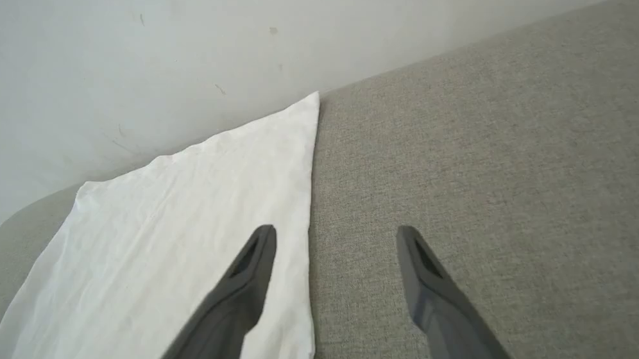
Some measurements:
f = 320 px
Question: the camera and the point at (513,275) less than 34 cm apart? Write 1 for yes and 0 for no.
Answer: 1

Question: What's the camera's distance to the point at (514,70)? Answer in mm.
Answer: 255 mm

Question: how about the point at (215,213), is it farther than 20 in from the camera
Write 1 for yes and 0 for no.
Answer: 0

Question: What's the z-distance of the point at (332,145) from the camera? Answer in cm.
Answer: 28.2 cm

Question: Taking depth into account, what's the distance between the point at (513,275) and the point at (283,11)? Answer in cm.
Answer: 39.7 cm

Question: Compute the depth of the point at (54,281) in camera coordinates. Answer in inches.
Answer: 12.8 in

